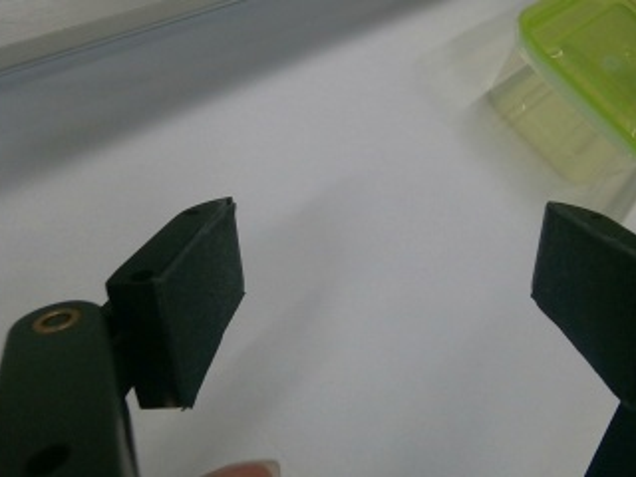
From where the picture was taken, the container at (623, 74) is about 21.9 cm away.
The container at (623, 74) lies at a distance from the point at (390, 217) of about 15.6 cm.
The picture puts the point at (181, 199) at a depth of 17.9 cm.
